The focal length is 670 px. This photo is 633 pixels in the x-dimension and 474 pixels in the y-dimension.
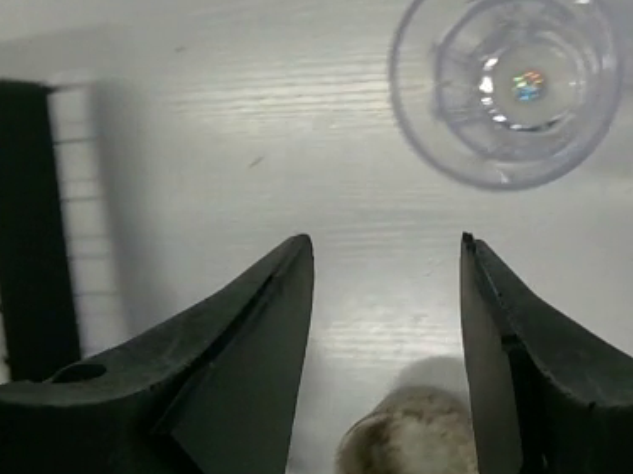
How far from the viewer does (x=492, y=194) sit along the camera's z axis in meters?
0.326

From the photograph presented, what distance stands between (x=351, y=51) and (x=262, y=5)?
0.060 meters

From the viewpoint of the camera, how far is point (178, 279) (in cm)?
41.7

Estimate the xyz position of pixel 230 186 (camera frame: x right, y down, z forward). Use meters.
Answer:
(-0.049, -0.030, 0.391)

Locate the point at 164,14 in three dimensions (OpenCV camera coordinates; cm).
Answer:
(-8.9, -13.1, 39.4)

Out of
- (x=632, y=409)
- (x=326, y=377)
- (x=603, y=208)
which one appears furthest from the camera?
(x=326, y=377)

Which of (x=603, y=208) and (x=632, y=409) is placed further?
(x=603, y=208)

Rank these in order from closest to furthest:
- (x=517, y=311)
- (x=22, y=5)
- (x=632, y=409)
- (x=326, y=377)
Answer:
(x=632, y=409) < (x=517, y=311) < (x=326, y=377) < (x=22, y=5)

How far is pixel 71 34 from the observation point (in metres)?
0.425

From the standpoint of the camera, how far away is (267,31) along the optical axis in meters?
0.366

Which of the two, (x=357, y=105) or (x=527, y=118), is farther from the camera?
(x=357, y=105)

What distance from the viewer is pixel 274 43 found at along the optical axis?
365 millimetres

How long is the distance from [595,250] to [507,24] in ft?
0.389

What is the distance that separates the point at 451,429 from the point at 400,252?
0.095m

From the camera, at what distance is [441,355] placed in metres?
0.350

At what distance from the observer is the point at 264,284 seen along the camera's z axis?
114 millimetres

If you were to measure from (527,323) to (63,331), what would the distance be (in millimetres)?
342

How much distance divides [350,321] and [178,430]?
302 millimetres

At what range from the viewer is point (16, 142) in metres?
0.372

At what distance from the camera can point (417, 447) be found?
357mm

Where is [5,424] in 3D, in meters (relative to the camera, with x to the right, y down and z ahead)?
(-0.020, 0.012, 0.048)

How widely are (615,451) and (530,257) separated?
29.0cm

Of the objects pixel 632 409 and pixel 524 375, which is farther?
pixel 524 375
